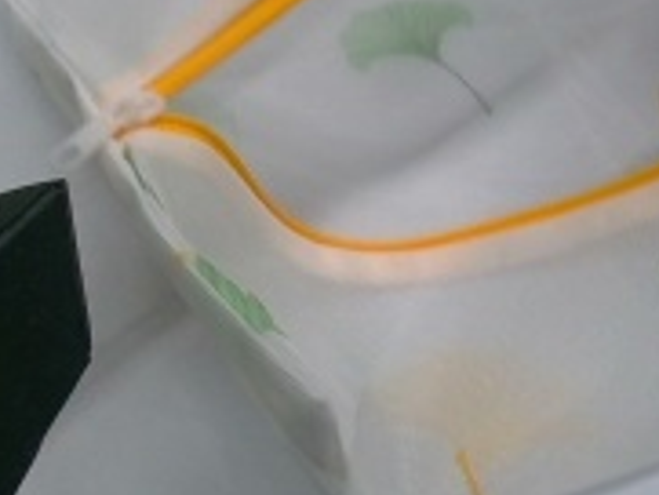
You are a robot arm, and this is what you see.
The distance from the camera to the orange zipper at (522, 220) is 23.6 centimetres.
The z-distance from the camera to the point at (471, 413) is 19.6 centimetres.
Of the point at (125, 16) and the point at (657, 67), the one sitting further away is the point at (657, 67).
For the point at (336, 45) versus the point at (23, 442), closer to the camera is the point at (23, 442).
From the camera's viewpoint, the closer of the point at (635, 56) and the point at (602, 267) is the point at (602, 267).
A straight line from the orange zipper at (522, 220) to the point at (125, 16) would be 12.5 centimetres long.
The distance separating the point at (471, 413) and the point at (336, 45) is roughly 14.0 centimetres.
